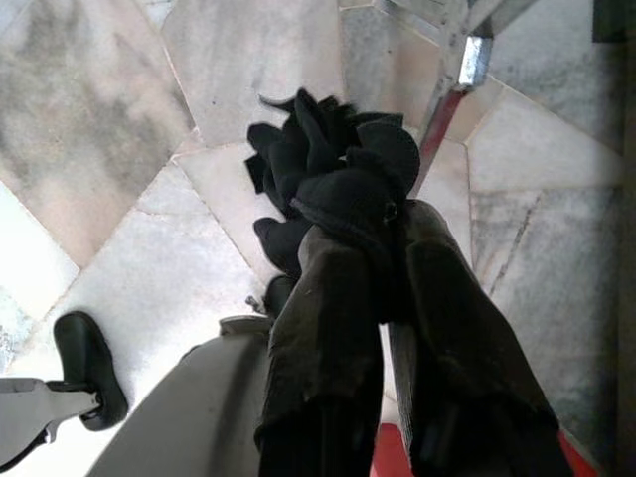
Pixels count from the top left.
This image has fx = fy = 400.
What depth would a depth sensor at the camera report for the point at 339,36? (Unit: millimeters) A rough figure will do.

638mm

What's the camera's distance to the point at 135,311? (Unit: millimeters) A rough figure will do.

657mm

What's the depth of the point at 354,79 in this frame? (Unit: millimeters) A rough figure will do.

644mm

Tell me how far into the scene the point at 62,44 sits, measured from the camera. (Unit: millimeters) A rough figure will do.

627mm

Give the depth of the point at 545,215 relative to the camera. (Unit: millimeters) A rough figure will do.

679mm

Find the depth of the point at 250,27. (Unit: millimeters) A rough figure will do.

634mm

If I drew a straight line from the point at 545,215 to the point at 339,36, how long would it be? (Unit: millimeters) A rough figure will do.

452mm

